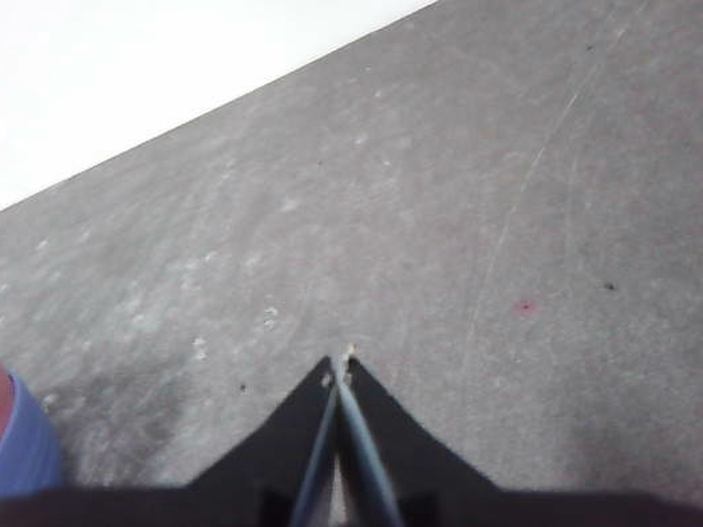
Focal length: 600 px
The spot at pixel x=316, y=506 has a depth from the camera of 10 cm.
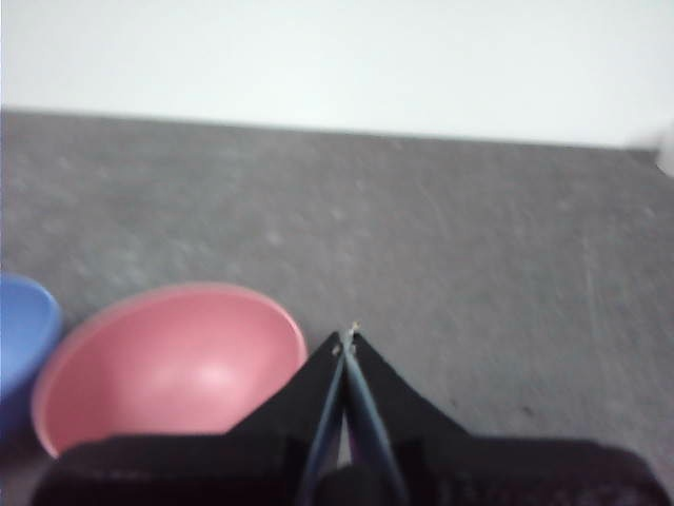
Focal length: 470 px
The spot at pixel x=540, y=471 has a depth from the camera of 5 cm.
